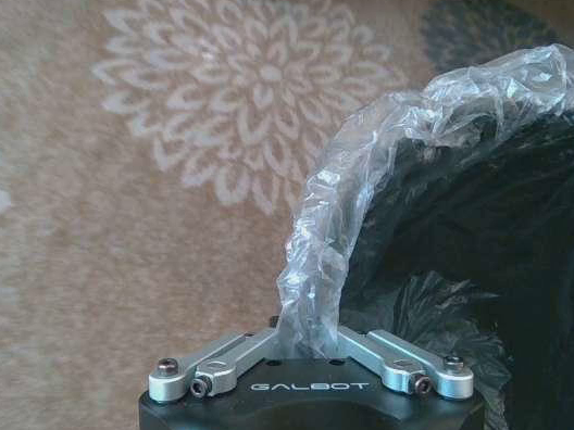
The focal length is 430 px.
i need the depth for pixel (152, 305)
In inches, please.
approx. 16.8 inches
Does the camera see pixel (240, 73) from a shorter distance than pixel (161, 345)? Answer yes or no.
no
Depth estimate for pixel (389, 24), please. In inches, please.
approx. 29.2 inches
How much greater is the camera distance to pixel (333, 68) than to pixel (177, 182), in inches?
approx. 6.3 inches
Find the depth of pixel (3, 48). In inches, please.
approx. 19.7 inches
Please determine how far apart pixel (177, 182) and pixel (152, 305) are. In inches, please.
approx. 5.7 inches
